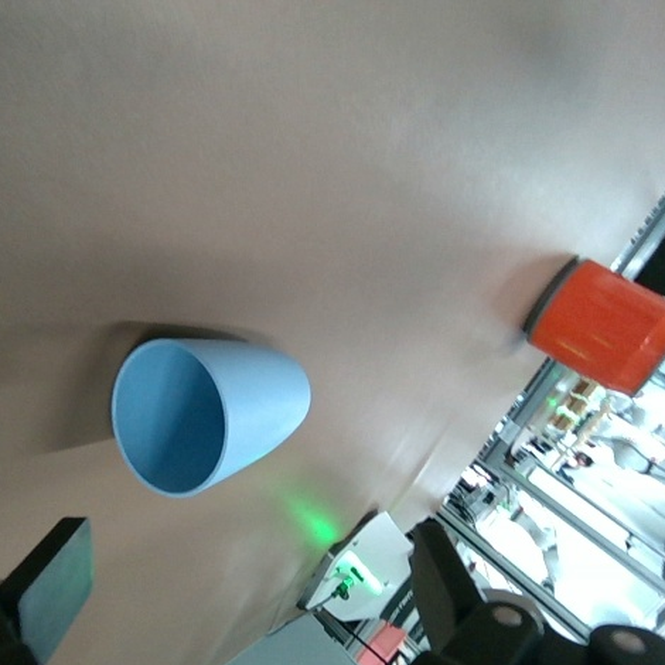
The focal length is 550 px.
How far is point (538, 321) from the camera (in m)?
0.98
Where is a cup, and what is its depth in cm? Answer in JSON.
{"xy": [207, 413], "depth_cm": 33.3}
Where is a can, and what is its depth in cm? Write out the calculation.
Location: (607, 326)
Endpoints: (578, 372), (631, 282)
Size in pixels = √((631 - 578)² + (372 - 282)²) = 104 px
Actual size ≈ 17.4 cm
Distance = focal length × actual size / size in pixels = 550 × 17.4 / 104 = 92.0 cm
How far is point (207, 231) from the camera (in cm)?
27.3
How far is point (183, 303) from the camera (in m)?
0.29
